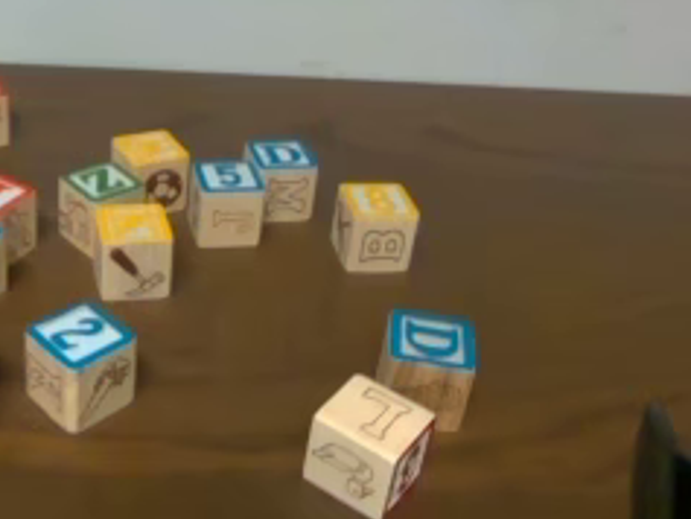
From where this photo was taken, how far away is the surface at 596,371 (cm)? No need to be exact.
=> The surface at 596,371 sits about 42 centimeters away.
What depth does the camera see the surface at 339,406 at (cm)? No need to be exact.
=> 32 centimeters, roughly.
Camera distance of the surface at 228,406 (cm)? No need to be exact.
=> Around 36 centimeters.
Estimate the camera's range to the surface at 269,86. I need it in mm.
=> 611 millimeters, roughly.
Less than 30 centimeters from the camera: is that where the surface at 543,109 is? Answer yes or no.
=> no
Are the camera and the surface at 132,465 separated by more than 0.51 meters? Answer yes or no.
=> no
